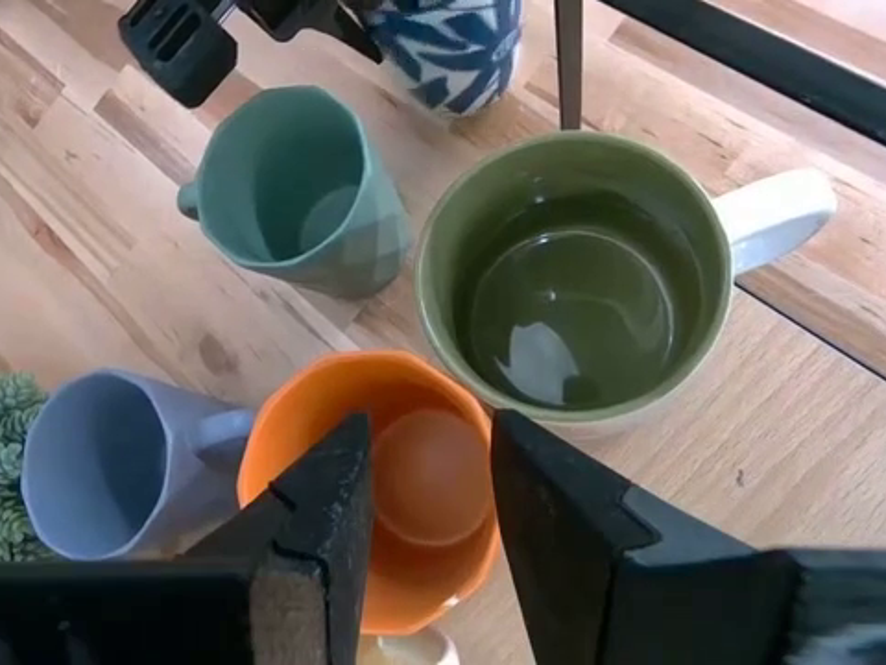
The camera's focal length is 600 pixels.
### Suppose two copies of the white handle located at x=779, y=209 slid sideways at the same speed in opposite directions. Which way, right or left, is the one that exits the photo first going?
right

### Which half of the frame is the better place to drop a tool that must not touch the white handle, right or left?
left

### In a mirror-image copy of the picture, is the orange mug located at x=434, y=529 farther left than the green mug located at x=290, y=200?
yes

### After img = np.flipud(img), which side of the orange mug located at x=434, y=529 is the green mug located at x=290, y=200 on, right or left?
left

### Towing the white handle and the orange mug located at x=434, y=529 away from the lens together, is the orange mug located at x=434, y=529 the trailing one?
no

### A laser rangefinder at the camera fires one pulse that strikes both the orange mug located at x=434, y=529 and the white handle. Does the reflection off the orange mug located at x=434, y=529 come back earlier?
no

